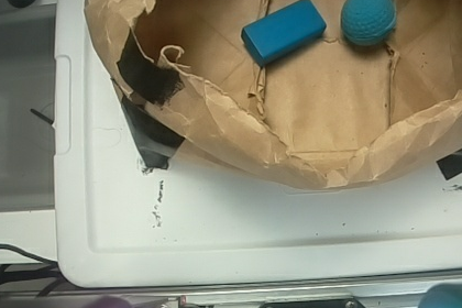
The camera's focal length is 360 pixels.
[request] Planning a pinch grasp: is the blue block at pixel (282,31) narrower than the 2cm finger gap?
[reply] no
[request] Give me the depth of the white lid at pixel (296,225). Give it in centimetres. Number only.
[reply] 28.0
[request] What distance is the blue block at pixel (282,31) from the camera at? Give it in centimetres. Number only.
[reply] 27.4
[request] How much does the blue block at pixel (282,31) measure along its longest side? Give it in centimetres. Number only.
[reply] 6.3
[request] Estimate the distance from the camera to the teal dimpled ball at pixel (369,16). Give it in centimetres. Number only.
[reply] 25.8
